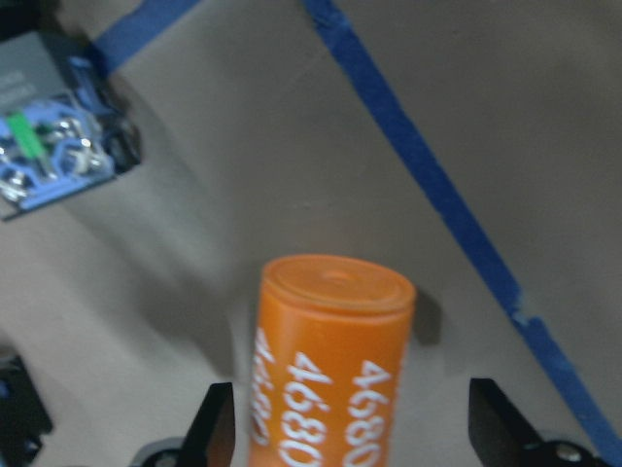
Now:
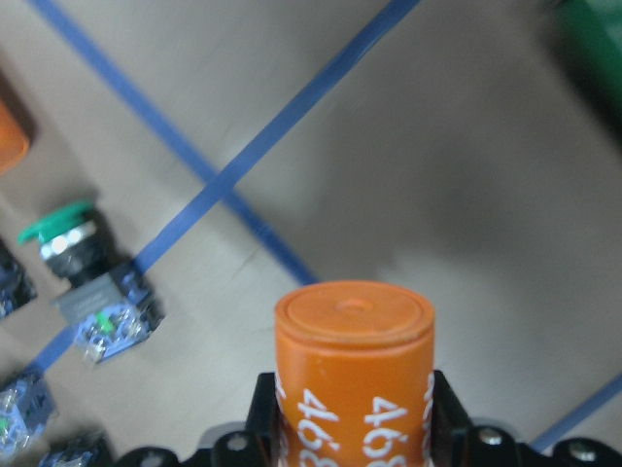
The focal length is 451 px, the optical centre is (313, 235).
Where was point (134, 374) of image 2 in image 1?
[77, 263]
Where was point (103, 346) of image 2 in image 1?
[21, 189]
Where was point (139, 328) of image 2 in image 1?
[98, 160]
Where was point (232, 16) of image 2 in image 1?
out of view
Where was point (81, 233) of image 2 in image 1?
out of view
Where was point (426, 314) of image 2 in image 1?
moved
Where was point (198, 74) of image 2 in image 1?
out of view
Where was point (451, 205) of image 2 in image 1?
out of view
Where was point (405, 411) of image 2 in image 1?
moved
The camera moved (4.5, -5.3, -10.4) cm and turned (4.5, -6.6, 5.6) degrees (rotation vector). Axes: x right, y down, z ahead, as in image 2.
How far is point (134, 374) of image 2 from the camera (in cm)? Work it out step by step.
Match in image 1: (77, 263)
Lens distortion: small
Without the rotation = (77, 263) rotated by (-4.5, 6.6, -5.6) degrees = (143, 316)
Shift in y = 316 - 374 = -58 px
Pixels from centre = 316 - 235 = 81 px
Depth = (focal length * move down - pixels from centre * move ahead) / shift = (451 * (-5.3) - 81 * (-10.4)) / (-58) = (-2390.3 - (-842.4)) / (-58) = -1547.9 / (-58) = 26.7 cm
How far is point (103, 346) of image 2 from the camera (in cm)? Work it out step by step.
Match in image 1: (21, 189)
Lens distortion: small
Without the rotation = (21, 189) rotated by (-4.5, 6.6, -5.6) degrees = (89, 251)
Shift in y = 251 - 346 = -95 px
Pixels from centre = 251 - 235 = 16 px
Depth = (focal length * move down - pixels from centre * move ahead) / shift = (451 * (-5.3) - 16 * (-10.4)) / (-95) = (-2390.3 - (-166.4)) / (-95) = -2223.9 / (-95) = 23.4 cm
